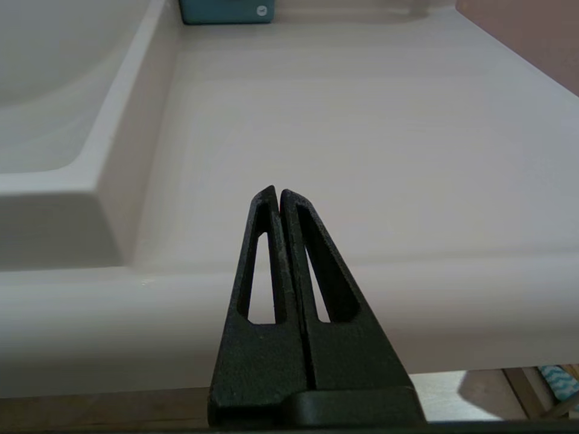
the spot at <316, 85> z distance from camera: 37cm
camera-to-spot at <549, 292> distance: 21cm
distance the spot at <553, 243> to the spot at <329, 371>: 22cm
